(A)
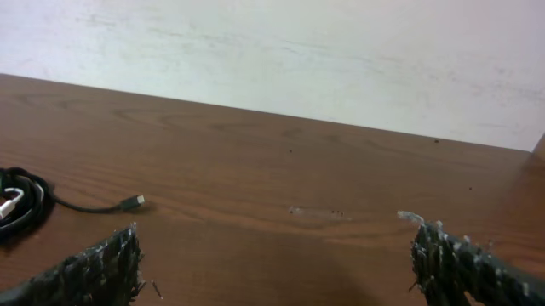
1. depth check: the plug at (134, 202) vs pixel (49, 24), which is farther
Probably pixel (49, 24).
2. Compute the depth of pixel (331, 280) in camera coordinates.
Somewhere near 27.6 cm.
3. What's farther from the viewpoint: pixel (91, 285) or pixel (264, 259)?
Pixel (264, 259) is further away.
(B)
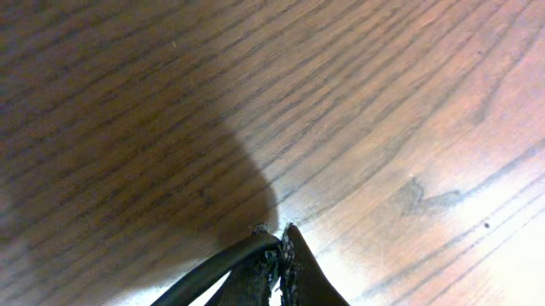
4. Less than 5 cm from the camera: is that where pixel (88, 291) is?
nope
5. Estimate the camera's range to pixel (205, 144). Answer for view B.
Somewhere near 8.8 cm.
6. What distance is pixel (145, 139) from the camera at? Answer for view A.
Somewhere near 45.9 cm.
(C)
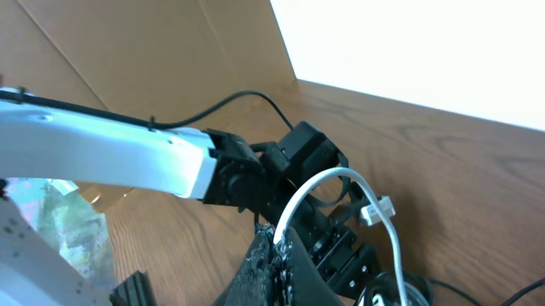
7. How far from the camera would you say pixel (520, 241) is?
It's roughly 38.0 cm from the lens.
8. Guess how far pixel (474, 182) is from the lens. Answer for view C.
Roughly 47.2 cm.
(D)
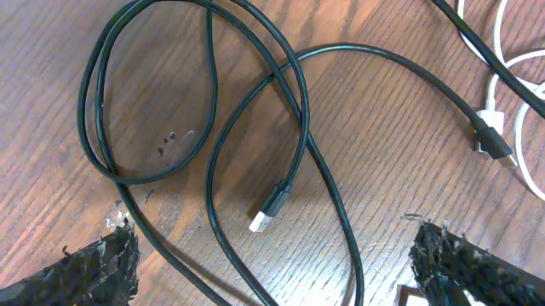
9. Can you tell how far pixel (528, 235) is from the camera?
16.2 cm.
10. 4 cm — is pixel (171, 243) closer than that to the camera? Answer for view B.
nope
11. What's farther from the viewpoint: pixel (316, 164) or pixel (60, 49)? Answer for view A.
Pixel (60, 49) is deeper.
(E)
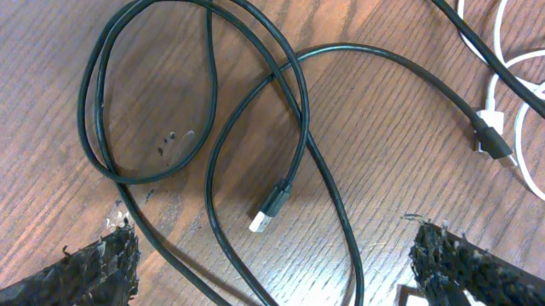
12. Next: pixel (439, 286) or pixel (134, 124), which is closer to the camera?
Pixel (439, 286), I think.
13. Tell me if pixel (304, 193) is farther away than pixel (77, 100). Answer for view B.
yep
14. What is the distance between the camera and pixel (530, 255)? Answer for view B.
Its depth is about 18.4 cm.
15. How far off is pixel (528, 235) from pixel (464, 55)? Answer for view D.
That's roughly 11.7 cm.
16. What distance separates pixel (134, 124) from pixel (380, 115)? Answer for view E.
It comes to 16.0 cm.
